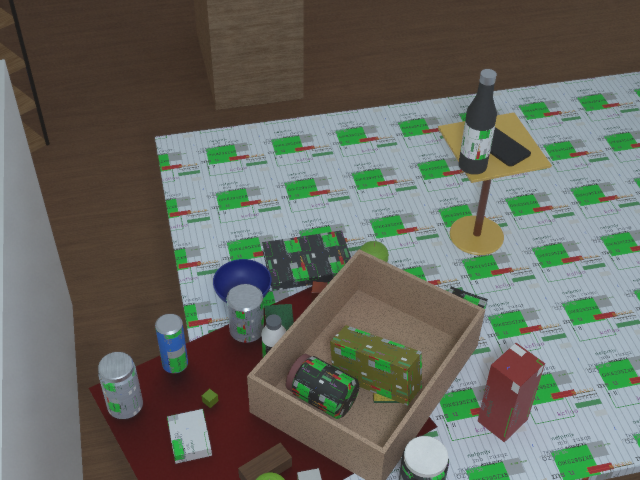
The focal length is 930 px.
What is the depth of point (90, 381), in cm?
261.8
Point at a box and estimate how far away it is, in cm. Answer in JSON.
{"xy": [378, 364], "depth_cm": 176.7}
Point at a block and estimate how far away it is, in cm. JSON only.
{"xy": [266, 463], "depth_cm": 171.2}
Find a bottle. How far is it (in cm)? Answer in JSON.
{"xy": [479, 127], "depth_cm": 182.4}
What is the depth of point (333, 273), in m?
2.056
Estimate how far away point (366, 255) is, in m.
1.964
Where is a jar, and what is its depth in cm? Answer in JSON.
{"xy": [120, 385], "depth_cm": 172.9}
